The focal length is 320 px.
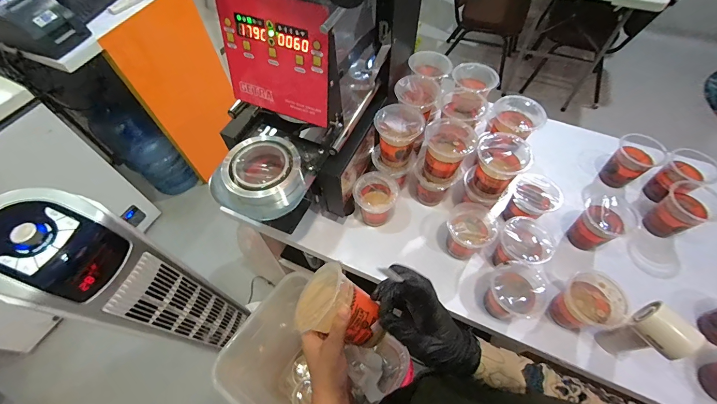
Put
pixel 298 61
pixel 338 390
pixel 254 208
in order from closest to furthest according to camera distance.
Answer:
pixel 338 390, pixel 298 61, pixel 254 208

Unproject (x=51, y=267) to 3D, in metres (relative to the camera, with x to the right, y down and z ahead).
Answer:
(-0.450, 0.096, 0.467)

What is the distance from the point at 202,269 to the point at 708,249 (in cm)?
209.1

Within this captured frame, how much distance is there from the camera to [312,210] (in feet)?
2.348

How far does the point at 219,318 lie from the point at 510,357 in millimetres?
769

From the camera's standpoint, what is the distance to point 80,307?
0.510m

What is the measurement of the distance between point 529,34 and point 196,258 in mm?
2422

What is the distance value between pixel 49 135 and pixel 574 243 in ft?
5.606

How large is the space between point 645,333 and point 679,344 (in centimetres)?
3.8

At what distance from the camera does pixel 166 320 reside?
68.7 cm

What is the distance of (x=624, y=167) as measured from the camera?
0.680 metres

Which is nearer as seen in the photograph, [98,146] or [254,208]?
[254,208]

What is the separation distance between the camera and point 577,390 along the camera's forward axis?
0.388m

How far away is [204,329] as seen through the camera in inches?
32.70

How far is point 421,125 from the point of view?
578mm

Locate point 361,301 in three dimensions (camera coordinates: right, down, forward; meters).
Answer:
(0.004, 0.126, 0.401)

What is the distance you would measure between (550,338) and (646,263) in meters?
0.268

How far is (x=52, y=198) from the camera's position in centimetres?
49.3

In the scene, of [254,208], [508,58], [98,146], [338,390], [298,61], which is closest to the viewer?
[338,390]

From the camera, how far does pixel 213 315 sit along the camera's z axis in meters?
0.849

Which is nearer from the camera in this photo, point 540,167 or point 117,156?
point 540,167

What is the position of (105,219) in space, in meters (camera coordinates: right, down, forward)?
(-0.413, 0.029, 0.518)
